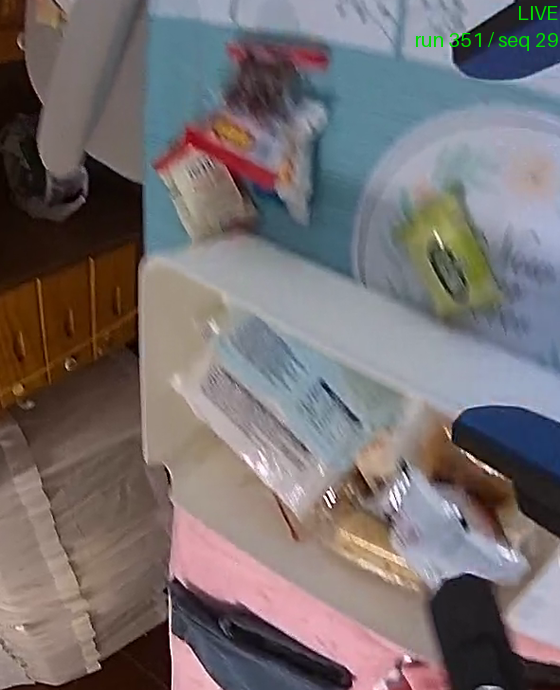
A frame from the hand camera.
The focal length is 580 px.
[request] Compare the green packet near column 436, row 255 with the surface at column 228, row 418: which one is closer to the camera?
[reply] Of the green packet near column 436, row 255 and the surface at column 228, row 418, the shallower in depth is the green packet near column 436, row 255.
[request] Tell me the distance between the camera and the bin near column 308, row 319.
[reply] The distance between the lens and the bin near column 308, row 319 is 33.6 centimeters.
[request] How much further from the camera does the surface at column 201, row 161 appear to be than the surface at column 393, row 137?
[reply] Compared with the surface at column 393, row 137, the surface at column 201, row 161 is farther from the lens by 8.2 centimeters.
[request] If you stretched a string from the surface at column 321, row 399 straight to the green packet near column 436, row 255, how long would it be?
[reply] Measured point to point, the surface at column 321, row 399 and the green packet near column 436, row 255 are 13.5 centimeters apart.
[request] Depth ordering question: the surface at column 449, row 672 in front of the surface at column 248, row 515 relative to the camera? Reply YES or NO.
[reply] YES
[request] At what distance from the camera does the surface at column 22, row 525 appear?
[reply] The estimated depth of the surface at column 22, row 525 from the camera is 144.3 centimeters.
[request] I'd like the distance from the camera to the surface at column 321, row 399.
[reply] The surface at column 321, row 399 is at a depth of 40.9 centimeters.
